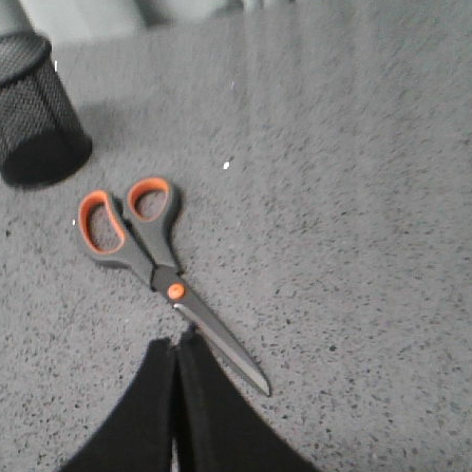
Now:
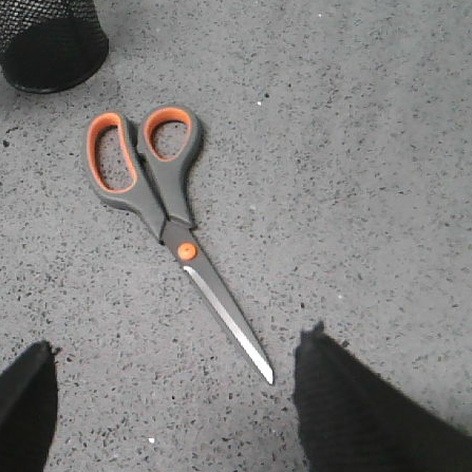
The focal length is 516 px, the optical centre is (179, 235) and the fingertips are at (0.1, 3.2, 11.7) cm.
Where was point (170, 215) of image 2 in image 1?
[157, 264]
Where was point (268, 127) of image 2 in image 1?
[236, 182]
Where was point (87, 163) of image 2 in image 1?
[80, 235]
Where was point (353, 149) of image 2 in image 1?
[312, 187]
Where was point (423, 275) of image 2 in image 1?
[393, 277]
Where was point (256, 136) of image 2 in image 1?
[226, 191]
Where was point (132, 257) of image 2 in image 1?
[128, 306]
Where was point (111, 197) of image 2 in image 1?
[104, 259]
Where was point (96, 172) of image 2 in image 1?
[89, 241]
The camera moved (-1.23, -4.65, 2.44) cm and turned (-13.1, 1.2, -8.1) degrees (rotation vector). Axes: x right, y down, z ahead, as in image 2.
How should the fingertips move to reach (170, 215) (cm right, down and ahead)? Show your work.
In image 1: (157, 264)
Lens distortion: small
With the camera's turn undone = (157, 264) rotated by (13.1, -1.2, 8.1) degrees = (150, 141)
Parallax in y = 141 - 215 = -74 px
Pixels from centre = 141 - 235 = -94 px
Depth = (focal length * move down - pixels from centre * move ahead) / parallax = (516 * (-4.65) - (-94) * 2.44) / (-74) = (-2399.4 - (-229.36)) / (-74) = -2170.04 / (-74) = 29.3 cm
Right of the camera = (x - centre x) * depth / focal length = (170 - 179) * 29.3 / 516 = -0.5 cm
Down from the camera = (y - centre y) * depth / focal length = (215 - 235) * 29.3 / 516 = -1.1 cm
Offset = (right, down, depth) - fingertips = (-0.5, -1.1, 29.3) - (0.1, 3.2, 11.7) = (-0.6, -4.3, 17.6) cm
Between the fingers? no
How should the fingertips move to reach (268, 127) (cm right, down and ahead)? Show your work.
In image 1: (236, 182)
Lens distortion: small
With the camera's turn undone = (236, 182) rotated by (13.1, -1.2, 8.1) degrees = (243, 67)
Parallax in y = 67 - 127 = -60 px
Pixels from centre = 67 - 235 = -168 px
Depth = (focal length * move down - pixels from centre * move ahead) / parallax = (516 * (-4.65) - (-168) * 2.44) / (-60) = (-2399.4 - (-409.92)) / (-60) = -1989.48 / (-60) = 33.2 cm
Right of the camera = (x - centre x) * depth / focal length = (268 - 179) * 33.2 / 516 = 5.7 cm
Down from the camera = (y - centre y) * depth / focal length = (127 - 235) * 33.2 / 516 = -6.9 cm
Offset = (right, down, depth) - fingertips = (5.7, -6.9, 33.2) - (0.1, 3.2, 11.7) = (5.6, -10.1, 21.5) cm
Between the fingers? no
